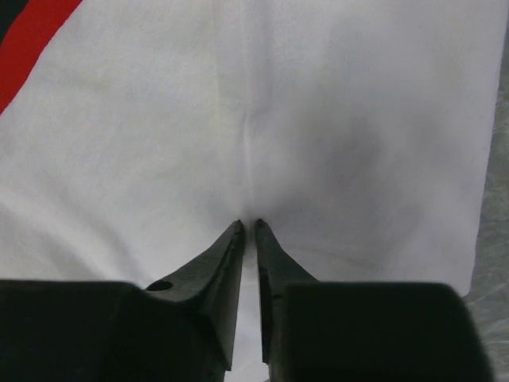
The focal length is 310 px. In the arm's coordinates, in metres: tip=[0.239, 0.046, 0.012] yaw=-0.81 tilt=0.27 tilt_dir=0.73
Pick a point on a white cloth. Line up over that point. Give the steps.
White cloth: at (167, 121)
Spot straight below the gripper: (249, 225)
Offset right in the picture ≈ -0.030 m
Offset up in the picture ≈ 0.054 m
Picture right, in the arm's axes = (cos(yaw), sin(yaw)) = (cos(-0.81), sin(-0.81)) = (0.689, -0.724)
Picture up, in the arm's axes = (-sin(yaw), cos(yaw)) = (0.724, 0.689)
Move = offset right × picture right + offset up × picture up = -0.030 × (0.689, -0.724) + 0.054 × (0.724, 0.689) = (0.018, 0.059) m
Goal = tip + move = (0.239, 0.046) + (0.018, 0.059) = (0.257, 0.105) m
Distance to move = √(0.018² + 0.059²) = 0.062 m
Lined up already (within 0.02 m)? 0.062 ≥ 0.02, so no
